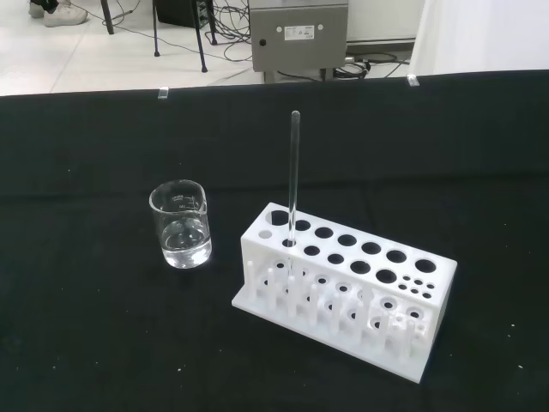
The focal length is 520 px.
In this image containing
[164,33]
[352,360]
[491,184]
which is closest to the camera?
[352,360]

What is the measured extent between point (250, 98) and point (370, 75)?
73.88 inches

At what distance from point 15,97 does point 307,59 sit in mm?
1710

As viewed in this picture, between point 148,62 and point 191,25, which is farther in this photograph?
point 191,25

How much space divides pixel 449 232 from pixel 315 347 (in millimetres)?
267

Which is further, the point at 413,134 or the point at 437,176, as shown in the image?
the point at 413,134

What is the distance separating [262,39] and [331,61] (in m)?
0.368

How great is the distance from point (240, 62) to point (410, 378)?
2.522 meters

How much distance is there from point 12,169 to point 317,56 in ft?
6.286

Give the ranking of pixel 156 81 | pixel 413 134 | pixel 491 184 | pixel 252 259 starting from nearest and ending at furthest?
pixel 252 259 < pixel 491 184 < pixel 413 134 < pixel 156 81

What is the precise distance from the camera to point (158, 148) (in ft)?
2.946

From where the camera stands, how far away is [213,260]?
2.275ft

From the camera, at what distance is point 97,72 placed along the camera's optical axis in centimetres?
278.9

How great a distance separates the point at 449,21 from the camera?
1447 mm

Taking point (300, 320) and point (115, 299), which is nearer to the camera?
point (300, 320)

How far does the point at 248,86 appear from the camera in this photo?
3.482 ft

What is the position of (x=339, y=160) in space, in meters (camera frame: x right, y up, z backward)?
(0.102, 0.077, -0.860)

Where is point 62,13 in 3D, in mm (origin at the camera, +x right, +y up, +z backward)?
(-1345, 1215, -3314)

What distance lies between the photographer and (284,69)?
2.554 meters

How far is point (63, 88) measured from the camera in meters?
2.654

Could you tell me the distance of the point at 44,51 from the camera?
3004 millimetres

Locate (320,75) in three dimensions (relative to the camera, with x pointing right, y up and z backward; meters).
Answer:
(0.225, 0.681, -2.726)

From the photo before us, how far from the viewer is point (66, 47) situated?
3.039 metres
